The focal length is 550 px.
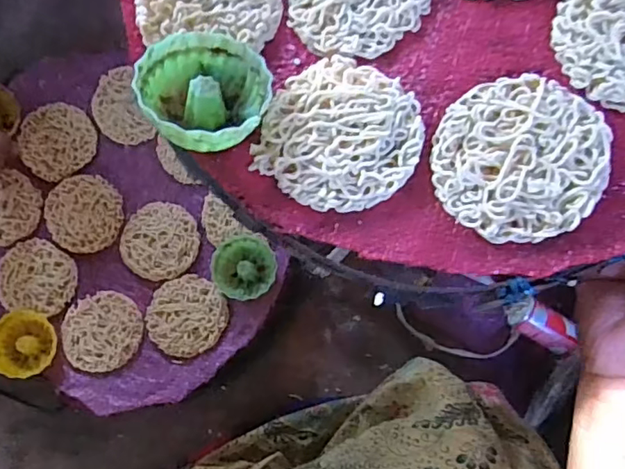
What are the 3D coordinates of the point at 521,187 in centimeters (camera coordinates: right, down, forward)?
(9.2, -1.9, 25.0)

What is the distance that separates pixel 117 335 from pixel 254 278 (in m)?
0.143

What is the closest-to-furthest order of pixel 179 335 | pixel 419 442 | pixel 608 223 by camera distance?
pixel 608 223 → pixel 419 442 → pixel 179 335

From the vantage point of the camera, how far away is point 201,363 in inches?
19.93

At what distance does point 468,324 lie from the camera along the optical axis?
56.5 centimetres

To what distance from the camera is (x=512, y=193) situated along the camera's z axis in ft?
0.820

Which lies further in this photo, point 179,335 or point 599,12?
point 179,335

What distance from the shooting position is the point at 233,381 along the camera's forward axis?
545 millimetres

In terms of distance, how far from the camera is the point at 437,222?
0.261 meters

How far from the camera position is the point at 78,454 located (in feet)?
1.743

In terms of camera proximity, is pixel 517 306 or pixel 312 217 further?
pixel 517 306

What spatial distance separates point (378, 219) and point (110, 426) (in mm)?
420

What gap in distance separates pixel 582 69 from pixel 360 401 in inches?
14.17

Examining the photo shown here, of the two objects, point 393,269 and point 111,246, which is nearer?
point 393,269

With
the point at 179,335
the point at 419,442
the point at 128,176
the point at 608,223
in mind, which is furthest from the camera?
the point at 128,176

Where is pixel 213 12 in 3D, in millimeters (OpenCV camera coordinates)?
(-51, -110, 292)

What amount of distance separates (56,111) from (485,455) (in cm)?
50.4

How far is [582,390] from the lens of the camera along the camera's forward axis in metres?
0.266

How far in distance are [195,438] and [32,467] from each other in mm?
171

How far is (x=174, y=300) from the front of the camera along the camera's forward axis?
0.520 meters

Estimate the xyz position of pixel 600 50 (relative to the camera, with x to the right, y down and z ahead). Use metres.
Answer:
(0.131, -0.081, 0.268)

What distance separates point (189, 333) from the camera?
51.1cm

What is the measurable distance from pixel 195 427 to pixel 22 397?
0.182 metres
